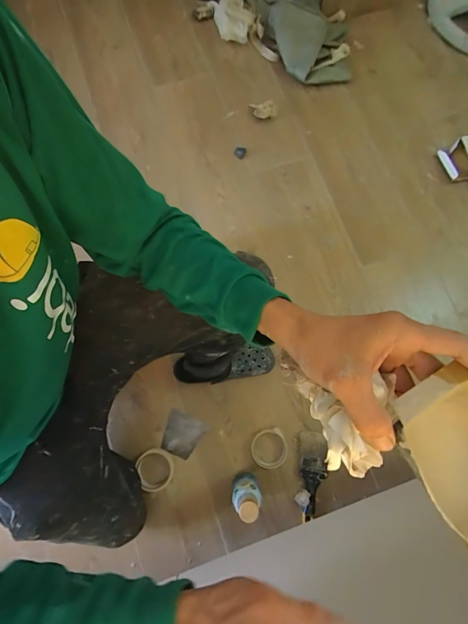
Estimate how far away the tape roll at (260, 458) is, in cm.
76.9
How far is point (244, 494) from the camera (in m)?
0.66
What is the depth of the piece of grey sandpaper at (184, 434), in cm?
79.6
